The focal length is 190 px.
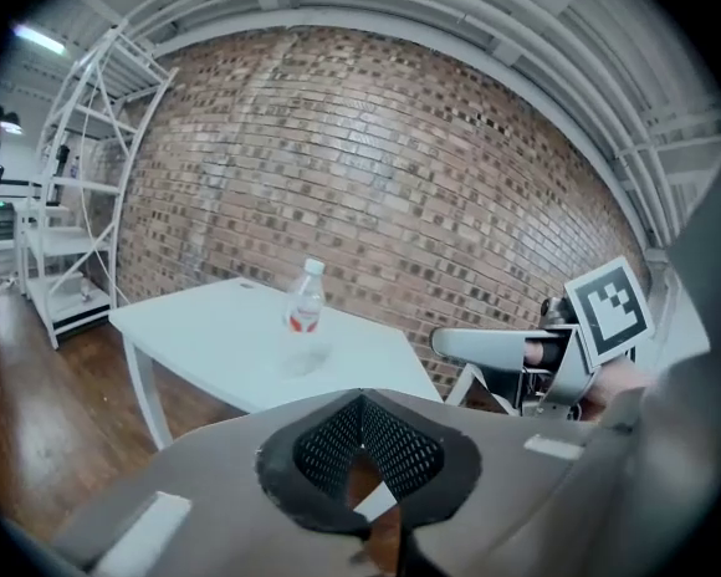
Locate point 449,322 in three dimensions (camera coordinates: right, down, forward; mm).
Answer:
(432, 166, 857)

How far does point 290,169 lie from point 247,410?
879 millimetres

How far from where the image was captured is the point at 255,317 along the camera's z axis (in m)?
0.498

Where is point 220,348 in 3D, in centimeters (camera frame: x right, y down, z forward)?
(-28.4, 12.4, 31.6)

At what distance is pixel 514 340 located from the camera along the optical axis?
114mm

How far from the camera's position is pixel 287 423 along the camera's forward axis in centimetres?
7.2

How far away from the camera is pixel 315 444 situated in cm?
6.5

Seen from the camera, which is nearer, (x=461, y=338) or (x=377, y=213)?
(x=461, y=338)

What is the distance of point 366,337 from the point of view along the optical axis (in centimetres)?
65.6

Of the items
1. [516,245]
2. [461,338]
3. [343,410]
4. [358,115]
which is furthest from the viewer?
[516,245]

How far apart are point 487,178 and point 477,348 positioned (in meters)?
0.993

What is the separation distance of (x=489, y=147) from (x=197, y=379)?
135.1cm

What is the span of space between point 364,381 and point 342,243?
0.562 meters

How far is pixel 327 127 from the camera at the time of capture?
68.3 cm

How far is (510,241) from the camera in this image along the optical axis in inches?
31.21

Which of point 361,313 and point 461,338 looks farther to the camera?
point 361,313

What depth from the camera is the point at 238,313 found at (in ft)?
1.556

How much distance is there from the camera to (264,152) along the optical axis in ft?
2.274

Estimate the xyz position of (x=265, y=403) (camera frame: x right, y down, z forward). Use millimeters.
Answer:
(-150, 183, 249)

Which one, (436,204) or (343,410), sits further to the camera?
(436,204)

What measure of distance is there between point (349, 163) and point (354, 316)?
67.8 centimetres

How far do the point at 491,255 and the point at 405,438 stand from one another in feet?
3.241

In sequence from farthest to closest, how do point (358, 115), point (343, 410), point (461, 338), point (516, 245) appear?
1. point (516, 245)
2. point (358, 115)
3. point (461, 338)
4. point (343, 410)
